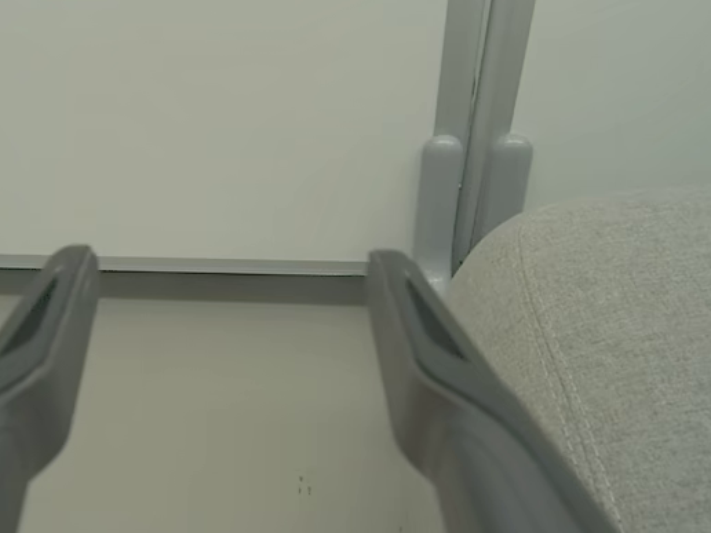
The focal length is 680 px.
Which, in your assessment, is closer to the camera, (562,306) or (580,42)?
(562,306)

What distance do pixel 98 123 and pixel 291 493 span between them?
0.413 m

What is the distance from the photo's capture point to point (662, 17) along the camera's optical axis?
0.644 metres

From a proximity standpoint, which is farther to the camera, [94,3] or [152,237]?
[152,237]

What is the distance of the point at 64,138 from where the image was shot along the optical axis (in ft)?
2.220

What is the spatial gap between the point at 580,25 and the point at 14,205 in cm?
61.2

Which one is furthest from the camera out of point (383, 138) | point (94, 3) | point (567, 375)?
point (383, 138)

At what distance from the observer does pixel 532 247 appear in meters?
0.390

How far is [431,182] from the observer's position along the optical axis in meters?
0.716

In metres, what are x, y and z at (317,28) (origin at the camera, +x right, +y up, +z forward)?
(-0.034, 0.224, 0.628)

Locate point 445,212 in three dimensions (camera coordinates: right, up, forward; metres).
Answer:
(0.090, 0.057, 0.736)

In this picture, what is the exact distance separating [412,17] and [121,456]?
0.500 metres

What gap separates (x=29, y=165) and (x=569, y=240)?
22.42 inches

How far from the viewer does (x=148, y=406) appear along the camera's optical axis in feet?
2.288

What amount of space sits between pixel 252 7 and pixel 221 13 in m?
0.030

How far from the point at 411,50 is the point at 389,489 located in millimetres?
403

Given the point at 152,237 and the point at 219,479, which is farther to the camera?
the point at 152,237

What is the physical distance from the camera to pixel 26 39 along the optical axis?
609mm

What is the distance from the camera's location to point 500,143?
69.6 centimetres

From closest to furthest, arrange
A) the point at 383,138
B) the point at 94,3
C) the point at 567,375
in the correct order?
1. the point at 567,375
2. the point at 94,3
3. the point at 383,138

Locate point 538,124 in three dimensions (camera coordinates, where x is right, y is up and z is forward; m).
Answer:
(0.173, 0.139, 0.699)

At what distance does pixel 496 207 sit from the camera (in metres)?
0.733

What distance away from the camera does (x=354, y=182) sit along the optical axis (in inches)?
28.63
